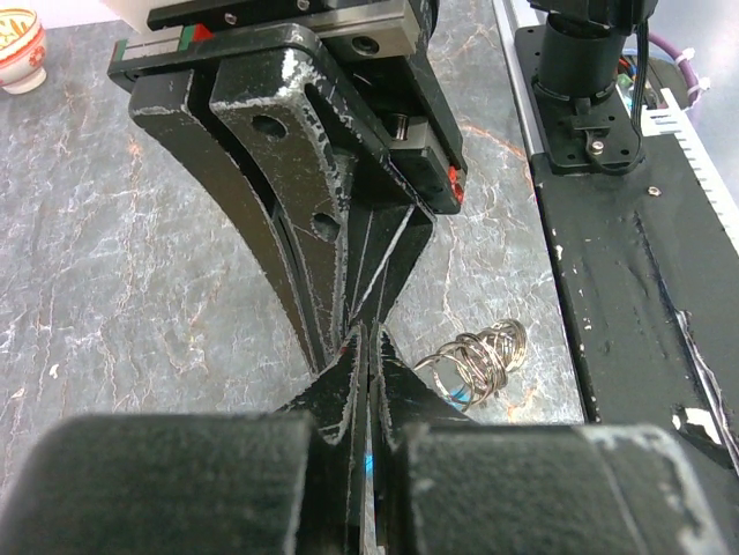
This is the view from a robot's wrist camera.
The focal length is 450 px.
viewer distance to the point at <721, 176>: 13.0 in.
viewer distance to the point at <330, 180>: 4.3 in.
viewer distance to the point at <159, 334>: 12.6 in.
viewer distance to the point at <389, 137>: 5.1 in.
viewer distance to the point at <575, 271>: 12.0 in.
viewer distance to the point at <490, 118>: 15.7 in.
